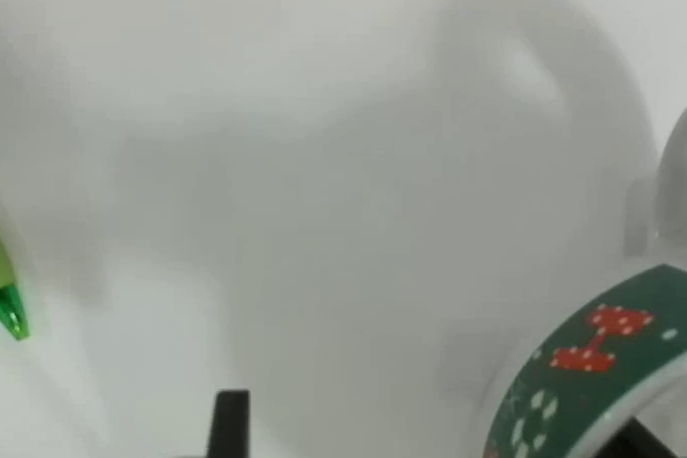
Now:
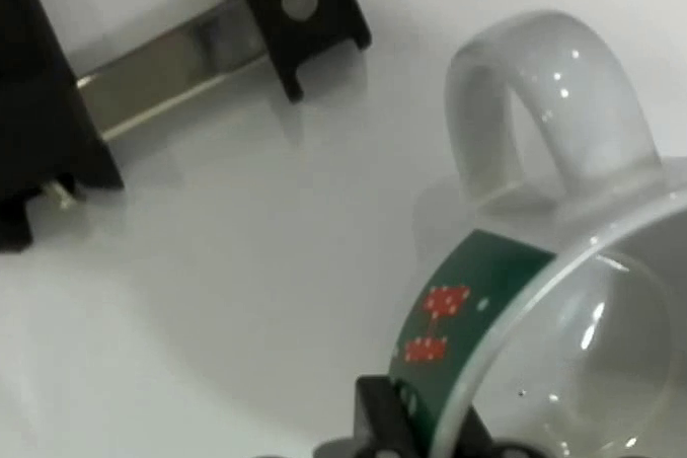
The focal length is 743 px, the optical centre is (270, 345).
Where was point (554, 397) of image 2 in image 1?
out of view
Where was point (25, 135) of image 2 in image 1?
out of view
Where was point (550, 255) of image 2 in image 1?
moved
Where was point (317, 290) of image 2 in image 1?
out of view
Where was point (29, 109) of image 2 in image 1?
out of view
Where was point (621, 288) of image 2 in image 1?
out of view
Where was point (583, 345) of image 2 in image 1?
out of view
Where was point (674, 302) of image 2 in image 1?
out of view
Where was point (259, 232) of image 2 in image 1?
out of view
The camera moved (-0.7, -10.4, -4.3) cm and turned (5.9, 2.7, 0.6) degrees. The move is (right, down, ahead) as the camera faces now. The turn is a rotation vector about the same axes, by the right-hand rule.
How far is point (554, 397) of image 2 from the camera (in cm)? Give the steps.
Same point in image 1: out of view, so can't triangulate
Depth: about 22.0 cm
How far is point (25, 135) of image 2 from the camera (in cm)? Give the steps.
Same point in image 1: out of view, so can't triangulate
Depth: about 19.4 cm
